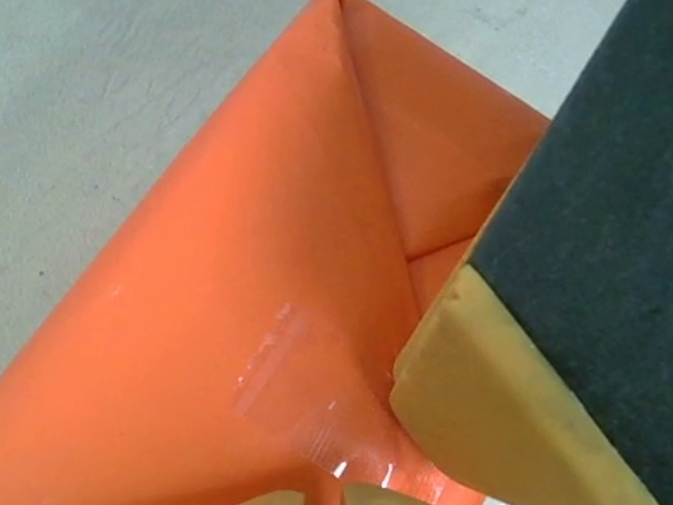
Which of the two, the point at column 506, row 55 or the point at column 343, row 31, is further from the camera? The point at column 506, row 55.
Which of the point at column 17, row 196 and the point at column 375, row 264 is at the greater distance from the camera? The point at column 17, row 196.
What's the extra depth of the point at column 572, row 71 beyond the point at column 264, row 394, in centimeters? ~22.6 centimeters.
What's the distance from my viewpoint to the point at column 413, row 245, in centimeters? ~10.7 centimeters.
Could you tell me how far apart the point at column 17, row 196 and the point at column 413, row 245 really are, in centimeters? ~19.5 centimeters.
Between the point at column 375, row 264 and the point at column 264, row 394, how far is it, in centimeters? ~2.6 centimeters.
